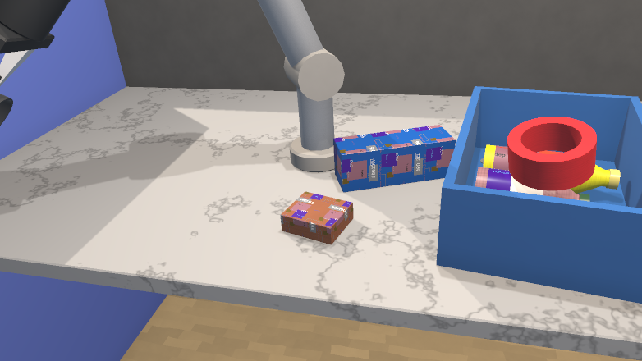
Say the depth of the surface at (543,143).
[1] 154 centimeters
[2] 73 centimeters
[2]
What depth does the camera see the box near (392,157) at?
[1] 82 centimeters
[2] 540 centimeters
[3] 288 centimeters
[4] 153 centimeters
[1]
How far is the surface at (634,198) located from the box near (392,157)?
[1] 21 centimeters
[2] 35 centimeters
[2]
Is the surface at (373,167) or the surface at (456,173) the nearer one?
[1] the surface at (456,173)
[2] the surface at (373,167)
[1]
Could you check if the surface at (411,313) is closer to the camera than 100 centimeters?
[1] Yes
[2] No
[1]
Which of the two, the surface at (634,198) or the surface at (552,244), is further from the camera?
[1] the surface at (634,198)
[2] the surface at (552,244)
[1]
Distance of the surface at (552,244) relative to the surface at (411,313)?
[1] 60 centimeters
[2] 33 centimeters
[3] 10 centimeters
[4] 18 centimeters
[4]
